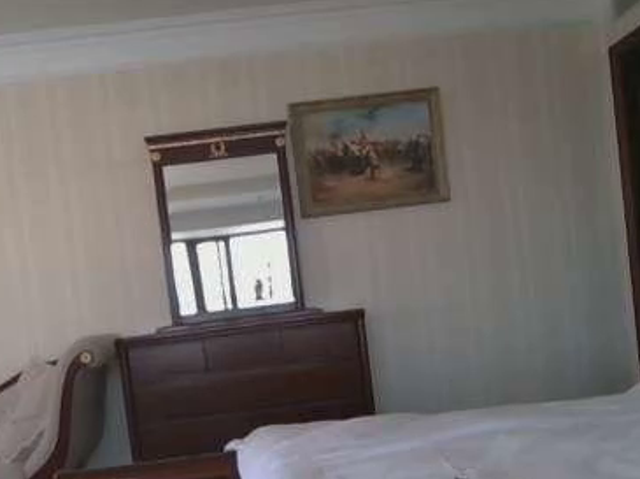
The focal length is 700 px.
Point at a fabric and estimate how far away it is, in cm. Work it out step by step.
Pixel: (16, 436)
Endpoints: (4, 462), (50, 365)
Span in pixels = √((50 - 4)² + (462 - 365)²) = 107 px
True span ≈ 47.7 cm
Distance from the camera = focal length · true span / span in pixels = 700 · 47.7 / 107 = 312.1 cm
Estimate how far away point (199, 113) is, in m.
3.648
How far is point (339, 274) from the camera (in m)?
3.702
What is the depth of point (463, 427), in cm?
146.6
